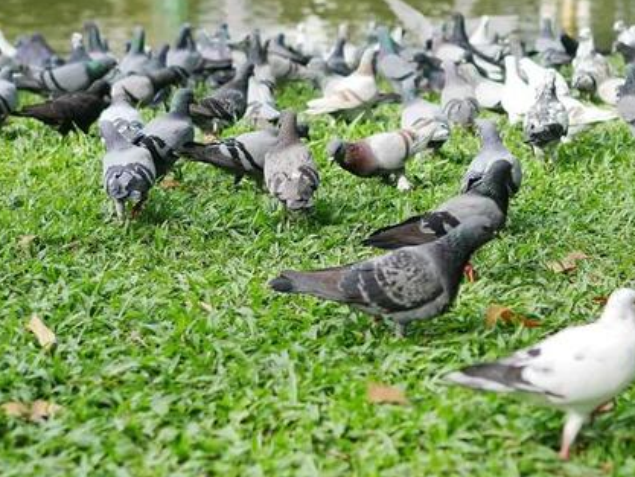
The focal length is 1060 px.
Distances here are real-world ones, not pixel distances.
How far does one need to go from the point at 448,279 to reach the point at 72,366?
1556 millimetres

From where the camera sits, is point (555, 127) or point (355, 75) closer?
point (555, 127)

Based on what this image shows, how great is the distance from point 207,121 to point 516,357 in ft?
15.6

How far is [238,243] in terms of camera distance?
5.67 meters

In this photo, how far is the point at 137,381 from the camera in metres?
4.17

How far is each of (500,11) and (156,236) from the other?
15575 mm

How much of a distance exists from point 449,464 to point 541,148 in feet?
13.1

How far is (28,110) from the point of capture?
7644 mm

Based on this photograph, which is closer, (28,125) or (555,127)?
(555,127)

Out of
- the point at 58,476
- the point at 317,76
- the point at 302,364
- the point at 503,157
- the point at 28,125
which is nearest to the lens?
the point at 58,476

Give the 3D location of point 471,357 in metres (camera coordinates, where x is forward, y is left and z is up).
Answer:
(4.27, -0.62, -0.48)

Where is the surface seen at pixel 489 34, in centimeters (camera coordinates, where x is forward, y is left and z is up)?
(1342, -218, 259)

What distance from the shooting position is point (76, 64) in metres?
9.35

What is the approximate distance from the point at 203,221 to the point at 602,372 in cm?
301

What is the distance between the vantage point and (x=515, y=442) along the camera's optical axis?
3644 mm

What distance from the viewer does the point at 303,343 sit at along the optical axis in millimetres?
4455

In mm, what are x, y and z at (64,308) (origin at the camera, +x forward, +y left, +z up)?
(4810, 1144, -317)

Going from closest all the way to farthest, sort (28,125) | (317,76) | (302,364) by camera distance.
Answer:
1. (302,364)
2. (28,125)
3. (317,76)

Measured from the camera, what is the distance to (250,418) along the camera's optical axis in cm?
390

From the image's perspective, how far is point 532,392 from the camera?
338 cm

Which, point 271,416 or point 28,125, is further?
point 28,125

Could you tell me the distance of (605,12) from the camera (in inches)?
764

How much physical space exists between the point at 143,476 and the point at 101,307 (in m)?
1.45
